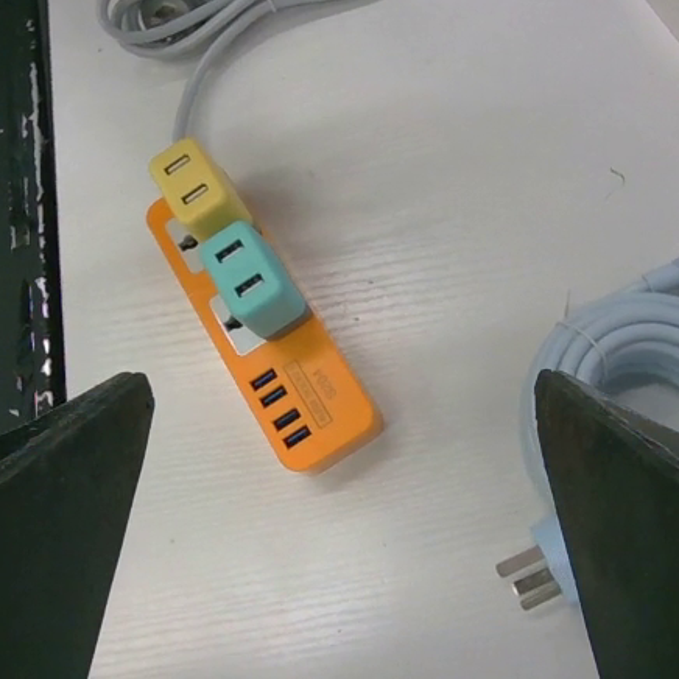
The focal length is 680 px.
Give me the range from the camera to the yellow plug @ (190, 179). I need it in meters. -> 0.294
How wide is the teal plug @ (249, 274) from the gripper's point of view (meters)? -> 0.028
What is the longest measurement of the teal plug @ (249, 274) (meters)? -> 0.049
